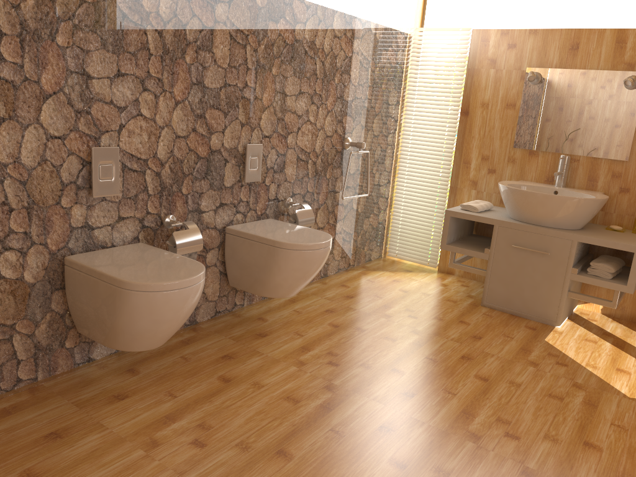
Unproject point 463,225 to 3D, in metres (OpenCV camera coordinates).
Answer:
(1.01, -0.09, 3.80)

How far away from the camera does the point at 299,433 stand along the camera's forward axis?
2019mm

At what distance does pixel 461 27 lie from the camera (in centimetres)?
397

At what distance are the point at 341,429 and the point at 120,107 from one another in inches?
60.4

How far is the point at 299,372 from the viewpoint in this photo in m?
2.46

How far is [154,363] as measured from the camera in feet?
7.99

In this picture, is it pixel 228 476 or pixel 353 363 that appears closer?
pixel 228 476

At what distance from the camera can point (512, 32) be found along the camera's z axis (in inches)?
143

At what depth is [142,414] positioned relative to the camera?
80.7 inches

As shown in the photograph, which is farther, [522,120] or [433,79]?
[433,79]

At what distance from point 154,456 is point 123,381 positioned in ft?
1.73

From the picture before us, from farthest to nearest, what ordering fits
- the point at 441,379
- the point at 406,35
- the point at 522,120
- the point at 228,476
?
the point at 406,35 > the point at 522,120 > the point at 441,379 > the point at 228,476

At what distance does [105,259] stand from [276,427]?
3.02ft

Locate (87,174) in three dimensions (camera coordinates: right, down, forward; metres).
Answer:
(-0.91, -0.25, 2.17)

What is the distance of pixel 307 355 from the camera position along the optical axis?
2.64m

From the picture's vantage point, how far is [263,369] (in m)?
2.47

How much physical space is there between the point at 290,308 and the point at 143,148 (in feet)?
4.27

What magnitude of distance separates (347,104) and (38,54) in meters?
2.01

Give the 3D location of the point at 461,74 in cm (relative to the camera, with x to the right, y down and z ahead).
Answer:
(101, -116, 389)

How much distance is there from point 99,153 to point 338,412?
1394mm

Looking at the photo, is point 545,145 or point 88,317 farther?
point 545,145

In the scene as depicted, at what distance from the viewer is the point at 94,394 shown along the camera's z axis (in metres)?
2.15

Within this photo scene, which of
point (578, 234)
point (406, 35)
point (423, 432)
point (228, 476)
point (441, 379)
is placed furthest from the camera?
point (406, 35)
